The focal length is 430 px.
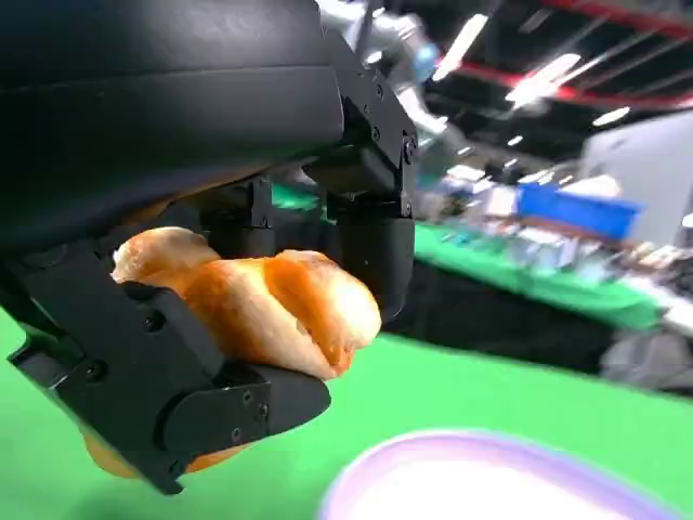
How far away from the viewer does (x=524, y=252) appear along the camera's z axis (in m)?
0.836

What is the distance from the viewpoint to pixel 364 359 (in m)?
0.422

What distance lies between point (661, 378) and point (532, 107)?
333.6 cm

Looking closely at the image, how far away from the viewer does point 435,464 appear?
0.783 feet

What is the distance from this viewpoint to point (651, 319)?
2.594 feet

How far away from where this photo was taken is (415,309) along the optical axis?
786 millimetres

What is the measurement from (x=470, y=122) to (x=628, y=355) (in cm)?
455.4

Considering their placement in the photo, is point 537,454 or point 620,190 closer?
point 537,454

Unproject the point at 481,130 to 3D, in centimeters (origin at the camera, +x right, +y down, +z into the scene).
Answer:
(148.6, -151.8, 490.8)

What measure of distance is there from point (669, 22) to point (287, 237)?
13.375 ft

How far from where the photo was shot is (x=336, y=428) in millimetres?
279

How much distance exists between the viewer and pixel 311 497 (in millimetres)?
208

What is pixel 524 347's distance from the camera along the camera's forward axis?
0.806 metres

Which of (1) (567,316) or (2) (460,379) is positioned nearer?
(2) (460,379)

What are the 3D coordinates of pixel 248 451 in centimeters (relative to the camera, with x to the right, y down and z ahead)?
(-5.7, 10.4, 23.3)

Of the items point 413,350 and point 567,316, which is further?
point 567,316

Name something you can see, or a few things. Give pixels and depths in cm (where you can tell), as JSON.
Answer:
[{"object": "plate", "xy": [487, 481], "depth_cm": 23.7}, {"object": "bread", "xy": [250, 308]}]

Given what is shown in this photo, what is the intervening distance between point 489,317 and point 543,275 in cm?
12.8
